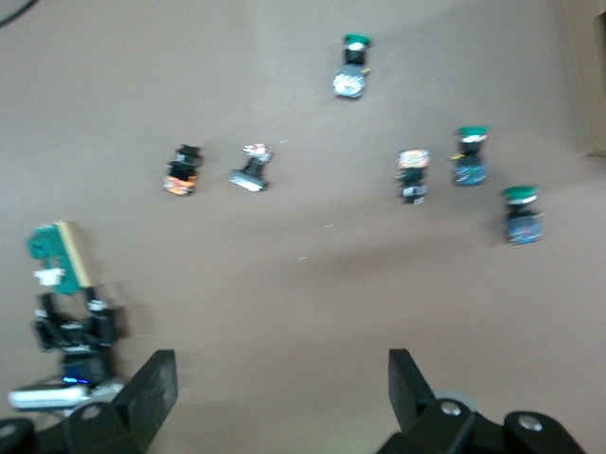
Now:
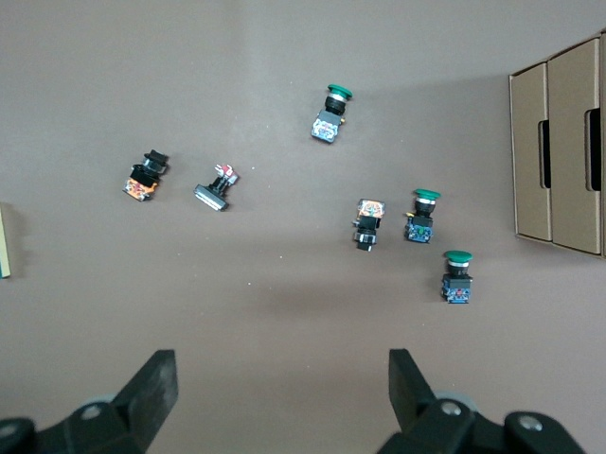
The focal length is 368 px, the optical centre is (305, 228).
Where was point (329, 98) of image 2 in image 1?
[346, 51]
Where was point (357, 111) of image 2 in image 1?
[380, 56]
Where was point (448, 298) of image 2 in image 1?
[513, 239]
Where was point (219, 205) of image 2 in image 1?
[257, 186]
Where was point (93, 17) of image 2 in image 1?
[102, 26]
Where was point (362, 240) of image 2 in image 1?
[407, 194]
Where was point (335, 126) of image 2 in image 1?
[359, 78]
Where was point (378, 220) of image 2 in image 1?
[420, 171]
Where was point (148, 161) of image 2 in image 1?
[182, 156]
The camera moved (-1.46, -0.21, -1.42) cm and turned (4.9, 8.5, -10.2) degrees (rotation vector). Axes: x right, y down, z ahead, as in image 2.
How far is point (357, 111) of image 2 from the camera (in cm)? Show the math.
Same point in image 1: (380, 56)
Lens distortion: small
Corrected for the turn = (380, 56) rotated by (-4.9, -8.5, 10.2) degrees = (348, 107)
Shift in x = 348 - 357 = -9 px, too small to triangulate
Depth ≈ 54.7 cm
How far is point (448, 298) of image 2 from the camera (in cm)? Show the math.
Same point in image 1: (513, 239)
Lens distortion: small
Corrected for the turn = (513, 239) rotated by (-4.9, -8.5, 10.2) degrees = (440, 299)
Shift in x = 440 - 448 = -8 px, too small to triangulate
Depth ≈ 56.1 cm
